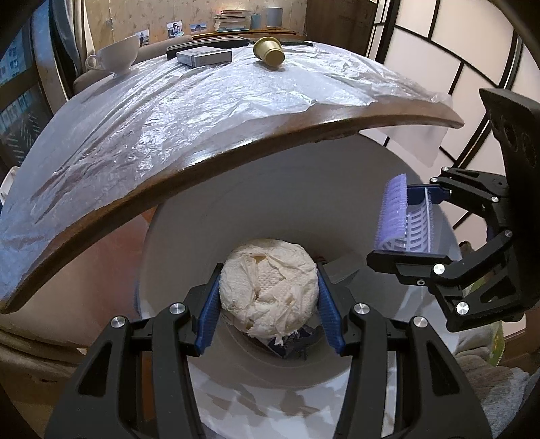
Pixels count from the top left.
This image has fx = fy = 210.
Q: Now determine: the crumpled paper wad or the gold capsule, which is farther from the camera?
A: the gold capsule
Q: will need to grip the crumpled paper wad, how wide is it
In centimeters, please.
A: around 4.9 cm
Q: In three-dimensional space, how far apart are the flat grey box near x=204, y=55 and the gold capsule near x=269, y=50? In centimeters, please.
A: around 7.8 cm
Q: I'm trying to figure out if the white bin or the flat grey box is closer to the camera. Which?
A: the white bin
